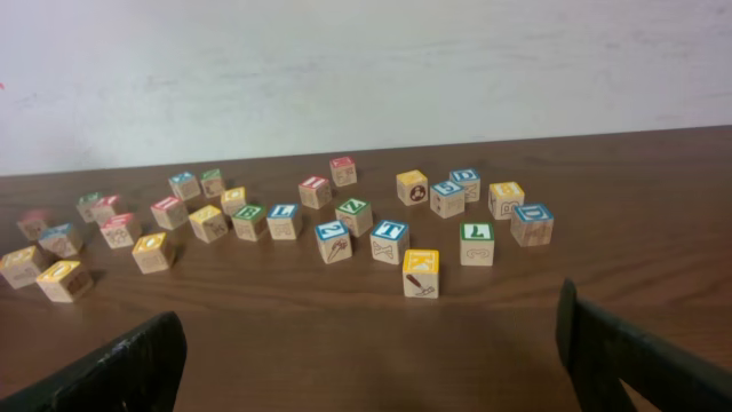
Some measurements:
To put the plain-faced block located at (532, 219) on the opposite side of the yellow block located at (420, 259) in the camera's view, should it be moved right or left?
left

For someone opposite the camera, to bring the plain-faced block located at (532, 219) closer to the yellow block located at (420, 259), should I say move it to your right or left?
right

